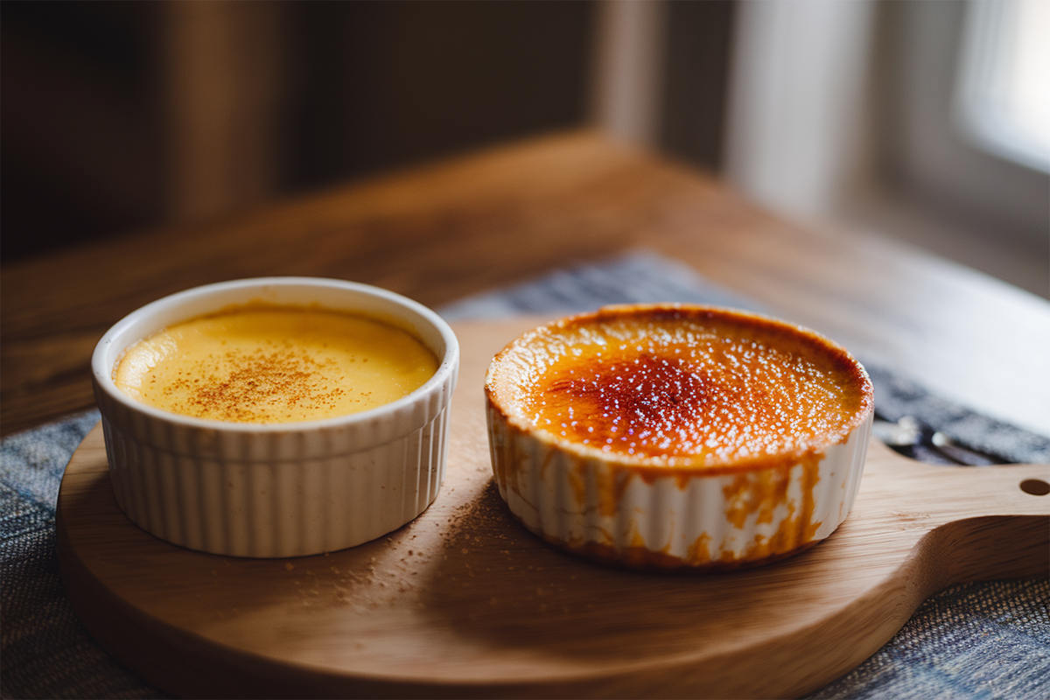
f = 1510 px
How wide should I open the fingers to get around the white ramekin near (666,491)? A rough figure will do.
8 cm
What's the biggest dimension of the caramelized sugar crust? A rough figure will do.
10 cm
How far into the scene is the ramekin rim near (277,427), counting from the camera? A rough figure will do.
34 cm
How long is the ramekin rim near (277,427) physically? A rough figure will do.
9 cm
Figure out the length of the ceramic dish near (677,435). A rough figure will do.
9 cm
